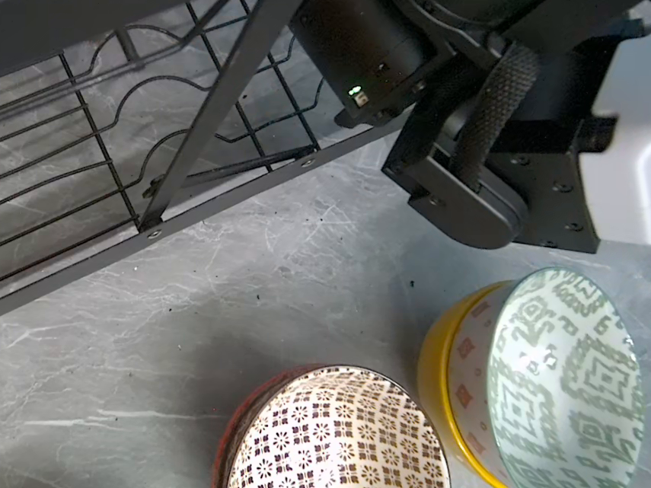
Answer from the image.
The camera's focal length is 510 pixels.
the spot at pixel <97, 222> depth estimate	290 mm
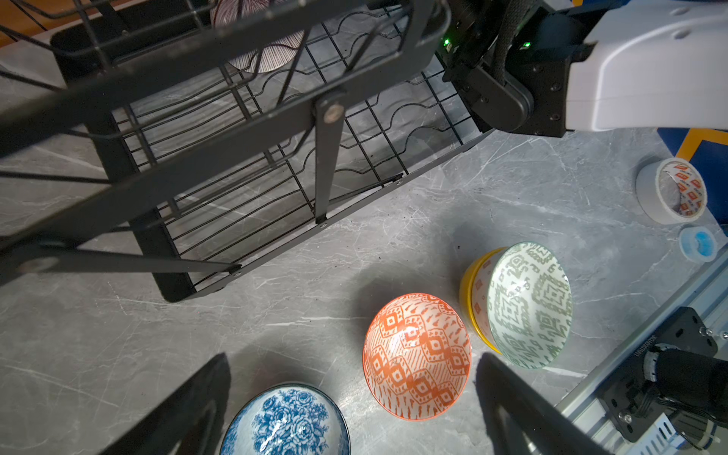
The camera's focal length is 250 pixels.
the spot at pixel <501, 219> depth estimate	360 mm
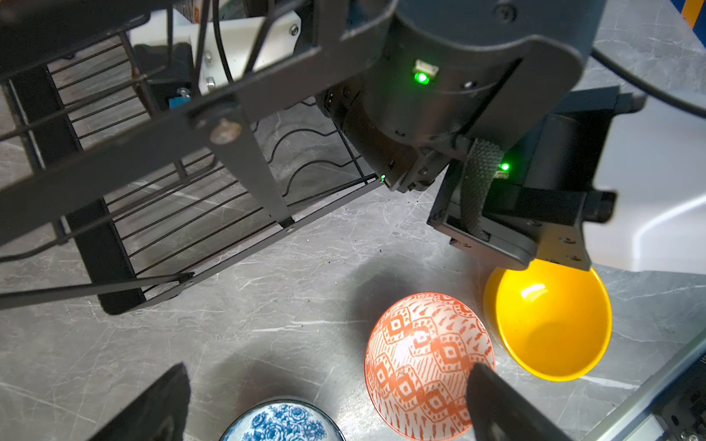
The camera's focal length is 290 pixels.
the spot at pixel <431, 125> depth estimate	120 mm
